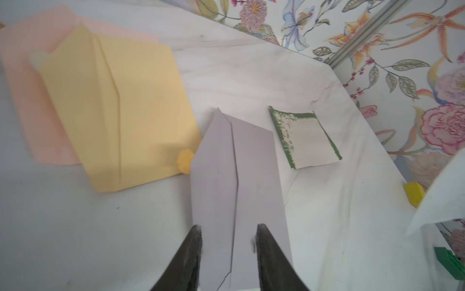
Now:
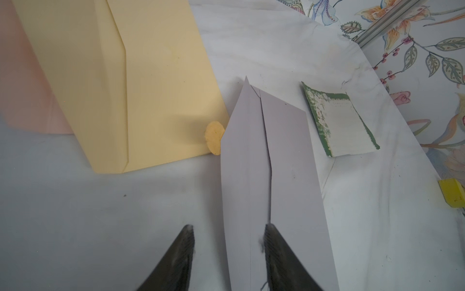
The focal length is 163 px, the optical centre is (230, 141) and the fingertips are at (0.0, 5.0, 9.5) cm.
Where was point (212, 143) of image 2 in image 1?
[183, 165]
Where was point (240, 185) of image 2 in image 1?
[210, 197]
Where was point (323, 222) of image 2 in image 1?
[284, 225]
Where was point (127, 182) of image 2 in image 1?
[121, 198]
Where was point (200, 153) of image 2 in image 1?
[176, 173]
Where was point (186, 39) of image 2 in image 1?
[168, 80]
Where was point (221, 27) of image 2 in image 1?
[199, 66]
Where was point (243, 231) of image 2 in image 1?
[211, 235]
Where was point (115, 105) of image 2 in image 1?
[111, 139]
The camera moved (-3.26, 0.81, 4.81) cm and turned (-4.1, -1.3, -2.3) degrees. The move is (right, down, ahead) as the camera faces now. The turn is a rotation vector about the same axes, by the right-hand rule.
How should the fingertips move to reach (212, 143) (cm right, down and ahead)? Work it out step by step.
In image 1: (183, 165)
Lens distortion: small
Corrected for the turn = (183, 165) rotated by (4.1, 1.3, 2.3) degrees = (187, 151)
Disparity in x = 187 − 212 = -25 px
Pixels from centre = 187 − 230 = -43 px
Depth = (focal length × move right − pixels from centre × move ahead) / disparity = (163 × (-3.26) − (-43) × 4.81) / (-25) = (-531.38 − (-206.83)) / (-25) = -324.55 / (-25) = 13.0 cm
Right of the camera = (x − centre x) × depth / focal length = (212 − 230) × 13.0 / 163 = -1.4 cm
Down from the camera = (y − centre y) × depth / focal length = (143 − 141) × 13.0 / 163 = 0.2 cm
Offset = (right, down, depth) − fingertips = (-1.4, 0.2, 13.0) − (0.0, 5.0, 9.5) = (-1.4, -4.8, 3.5) cm
Between the fingers? no
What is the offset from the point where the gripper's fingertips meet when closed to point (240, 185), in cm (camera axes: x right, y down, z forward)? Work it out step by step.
In image 1: (210, 197)
Lens distortion: small
Corrected for the turn = (210, 197) rotated by (4.1, 1.3, 2.3) degrees = (212, 183)
Disparity in x = 212 − 240 = -28 px
Pixels from centre = 212 − 230 = -18 px
Depth = (focal length × move right − pixels from centre × move ahead) / disparity = (163 × (-3.26) − (-18) × 4.81) / (-28) = (-531.38 − (-86.58)) / (-28) = -444.8 / (-28) = 15.9 cm
Right of the camera ≈ 1.0 cm
Down from the camera ≈ 4.0 cm
Offset = (right, down, depth) − fingertips = (1.0, 4.0, 15.9) − (0.0, 5.0, 9.5) = (1.0, -1.0, 6.4) cm
Between the fingers? no
